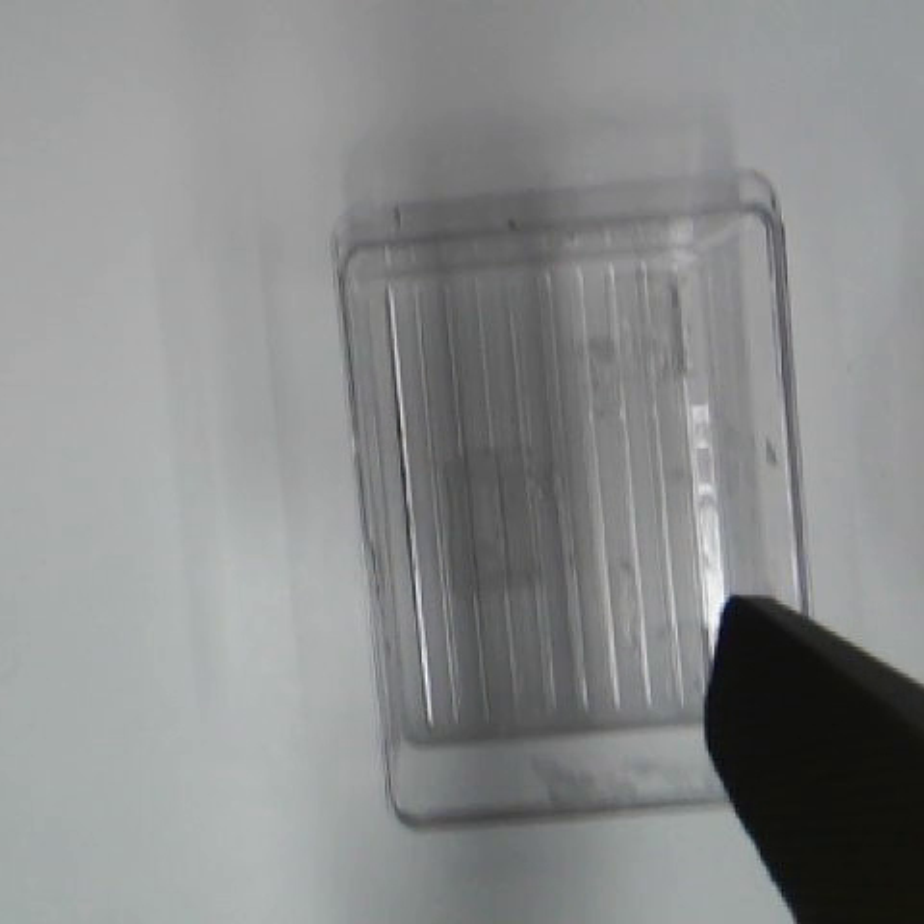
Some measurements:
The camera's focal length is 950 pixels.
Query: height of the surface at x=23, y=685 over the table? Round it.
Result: Roughly 0 in
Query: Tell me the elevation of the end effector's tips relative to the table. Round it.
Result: Roughly 9 in
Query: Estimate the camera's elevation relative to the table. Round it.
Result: Roughly 13 in
